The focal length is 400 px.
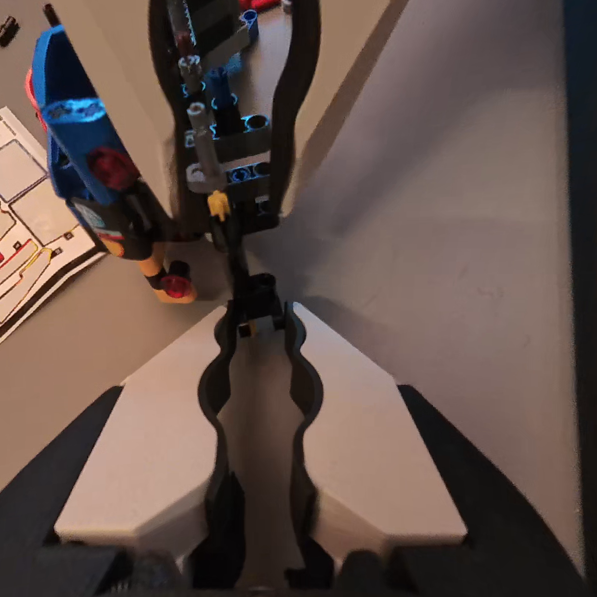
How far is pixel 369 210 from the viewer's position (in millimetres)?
178

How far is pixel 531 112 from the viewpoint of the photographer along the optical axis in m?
0.196

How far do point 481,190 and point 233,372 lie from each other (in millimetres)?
129

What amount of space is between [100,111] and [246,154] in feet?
0.127

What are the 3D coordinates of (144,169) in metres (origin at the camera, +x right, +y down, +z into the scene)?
(-0.035, -0.028, 0.088)

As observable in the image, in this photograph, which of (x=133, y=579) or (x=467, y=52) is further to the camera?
(x=467, y=52)

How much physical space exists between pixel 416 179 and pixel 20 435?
19.5 cm

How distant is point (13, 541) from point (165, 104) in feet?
0.260

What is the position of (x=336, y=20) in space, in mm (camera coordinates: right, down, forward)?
(6, -47, 76)

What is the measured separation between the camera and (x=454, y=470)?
0.239 feet

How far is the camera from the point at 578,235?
0.168 meters

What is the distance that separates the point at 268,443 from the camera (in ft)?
0.461

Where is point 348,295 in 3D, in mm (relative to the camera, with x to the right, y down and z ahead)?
(19, 0, 163)

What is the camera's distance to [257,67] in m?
0.211

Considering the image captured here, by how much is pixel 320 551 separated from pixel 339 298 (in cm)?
9.3

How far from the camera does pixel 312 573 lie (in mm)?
123

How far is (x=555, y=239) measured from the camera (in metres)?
0.171

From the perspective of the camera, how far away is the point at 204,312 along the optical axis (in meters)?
0.161

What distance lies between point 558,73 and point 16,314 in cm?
26.2
